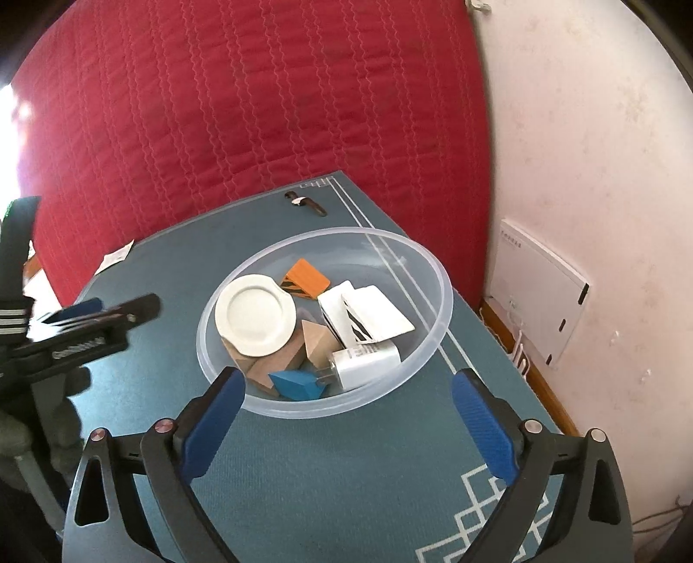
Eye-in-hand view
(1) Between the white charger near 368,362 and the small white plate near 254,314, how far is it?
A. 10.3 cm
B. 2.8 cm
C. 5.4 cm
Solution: A
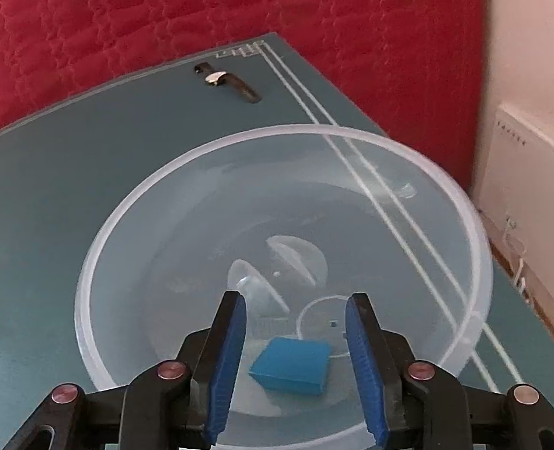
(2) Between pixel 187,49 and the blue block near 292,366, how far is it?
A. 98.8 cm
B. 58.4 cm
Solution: B
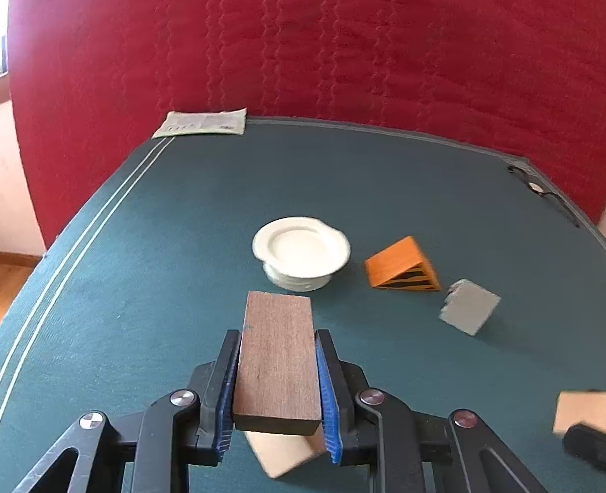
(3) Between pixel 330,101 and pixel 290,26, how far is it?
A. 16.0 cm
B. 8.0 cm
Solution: A
